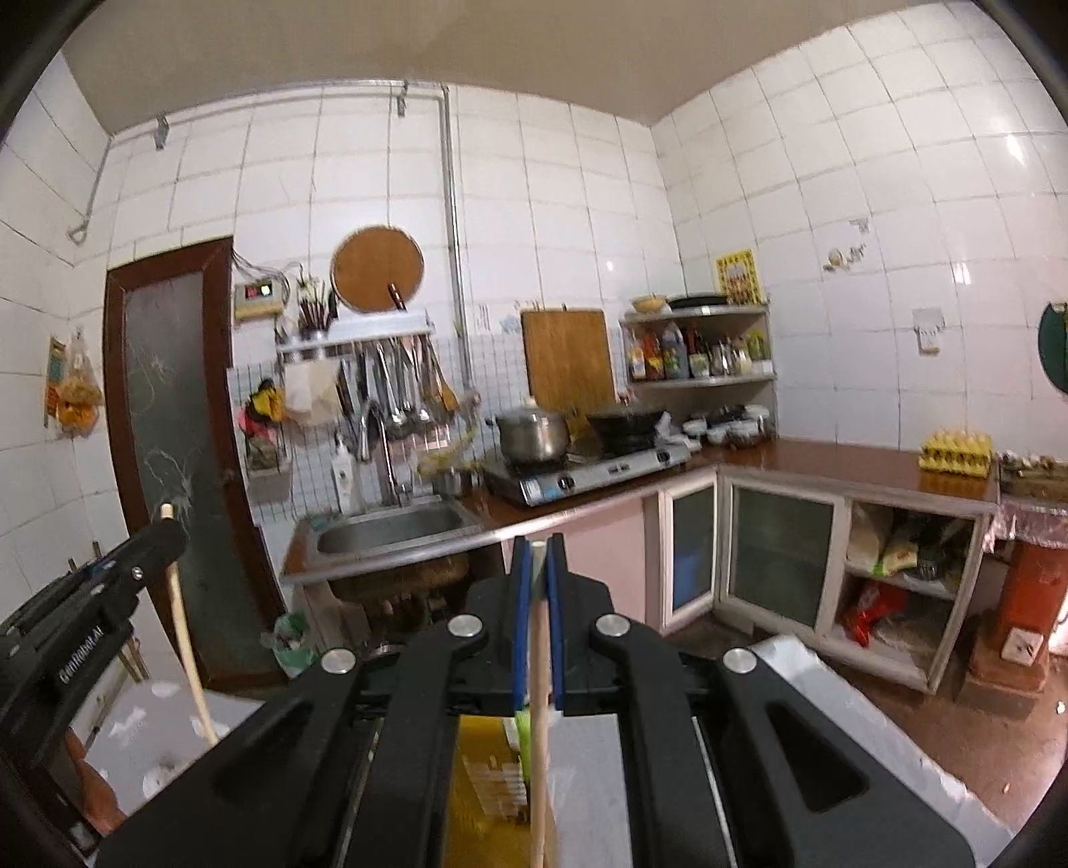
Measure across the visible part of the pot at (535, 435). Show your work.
Physical size ~ 22.6 cm
Edges: (500, 438), (566, 425)
Apparent size = sqrt((566 - 500)**2 + (438 - 425)**2) = 67 px
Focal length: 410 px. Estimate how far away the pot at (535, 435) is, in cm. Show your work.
Distance from the camera = focal length * physical size / apparent size = 410 * 22.6 / 67 = 138.3 cm
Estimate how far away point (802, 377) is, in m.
1.62
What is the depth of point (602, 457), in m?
1.42
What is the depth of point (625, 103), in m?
1.75
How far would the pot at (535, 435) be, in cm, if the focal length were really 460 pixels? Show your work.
Distance from the camera = focal length * physical size / apparent size = 460 * 22.6 / 67 = 155.2 cm
